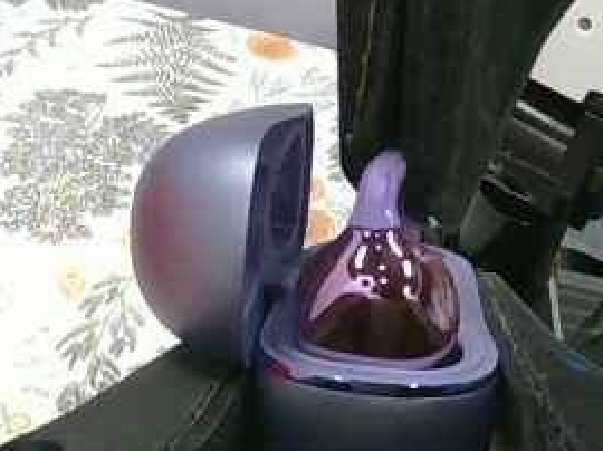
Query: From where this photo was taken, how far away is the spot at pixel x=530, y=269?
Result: 0.508 meters
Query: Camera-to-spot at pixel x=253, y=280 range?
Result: 0.095 meters
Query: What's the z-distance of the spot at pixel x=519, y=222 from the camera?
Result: 0.489 meters
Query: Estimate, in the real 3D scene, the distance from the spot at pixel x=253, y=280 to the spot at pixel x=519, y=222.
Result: 0.414 meters
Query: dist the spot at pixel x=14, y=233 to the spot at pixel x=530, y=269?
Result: 0.292 meters
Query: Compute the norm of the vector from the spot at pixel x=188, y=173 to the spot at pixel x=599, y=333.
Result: 0.472 meters
